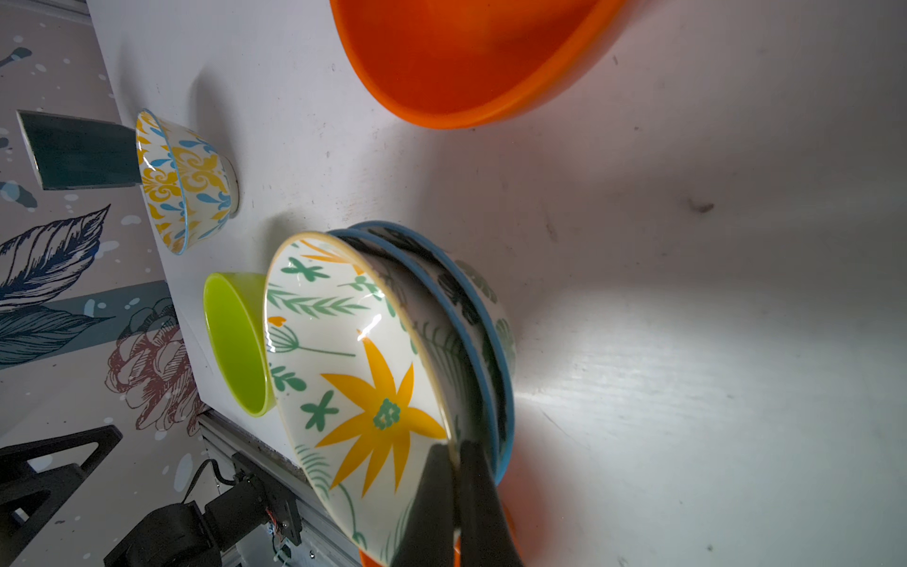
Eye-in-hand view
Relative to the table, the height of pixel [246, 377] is 0.052m.
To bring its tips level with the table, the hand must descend 0.076m.
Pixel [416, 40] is 0.033m above the table.
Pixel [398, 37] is 0.040m above the table.
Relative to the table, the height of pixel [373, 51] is 0.051m.
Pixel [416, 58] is 0.037m above the table.
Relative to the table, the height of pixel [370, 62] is 0.054m.
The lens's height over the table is 0.139m.
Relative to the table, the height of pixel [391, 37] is 0.042m.
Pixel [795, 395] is 0.000m above the table.
